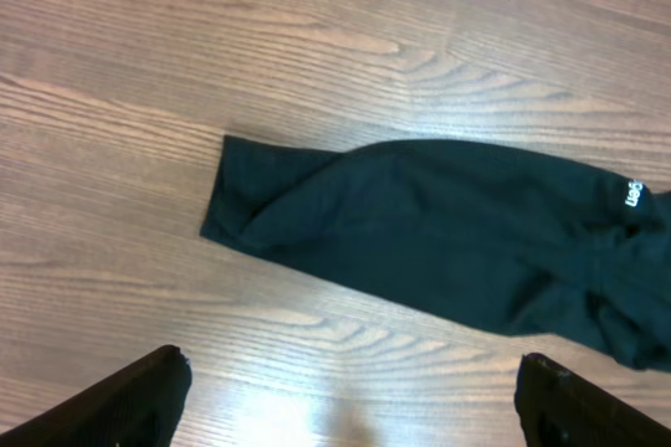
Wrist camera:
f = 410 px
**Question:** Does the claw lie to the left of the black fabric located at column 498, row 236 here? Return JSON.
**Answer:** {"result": true}

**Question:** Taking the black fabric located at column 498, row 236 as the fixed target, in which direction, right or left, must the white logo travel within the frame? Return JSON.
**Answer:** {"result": "left"}

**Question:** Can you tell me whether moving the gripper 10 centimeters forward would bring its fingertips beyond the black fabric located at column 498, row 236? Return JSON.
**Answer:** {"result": false}

